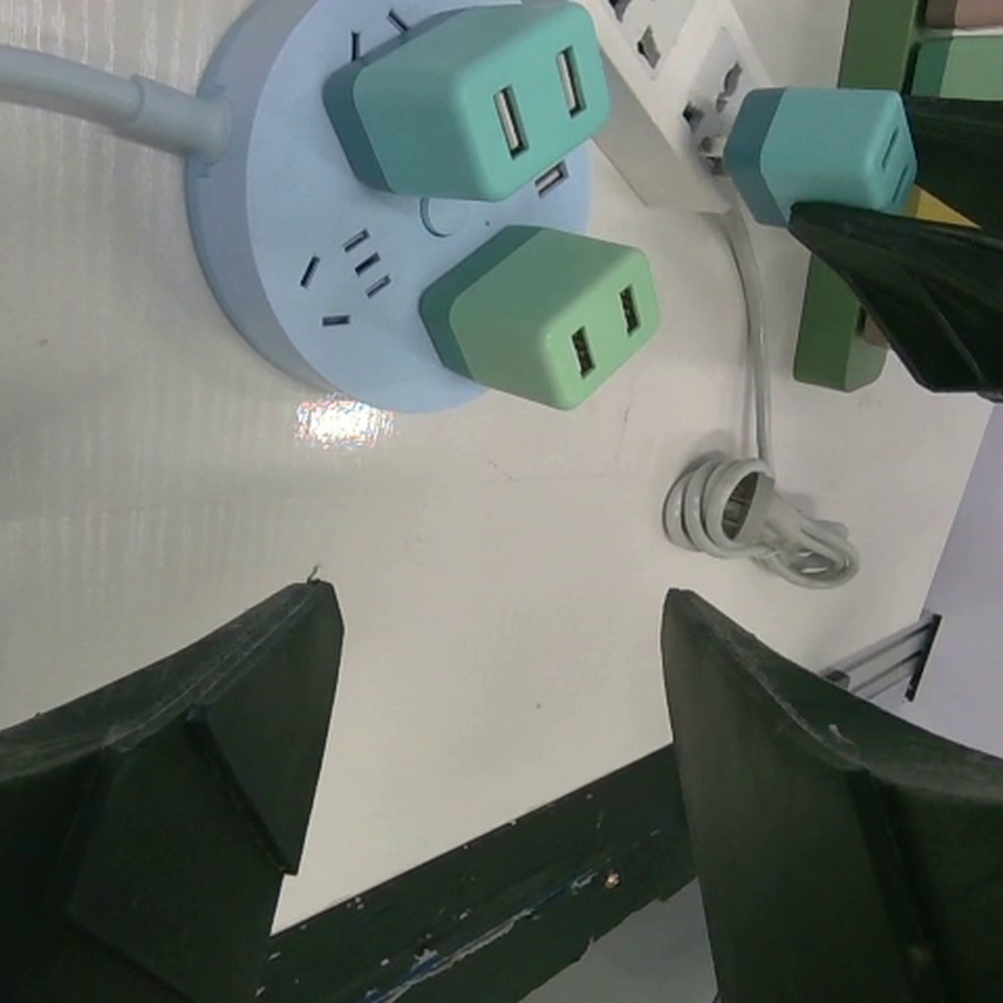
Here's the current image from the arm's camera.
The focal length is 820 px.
the plug located at x=548, y=308 - width: 0.056 m
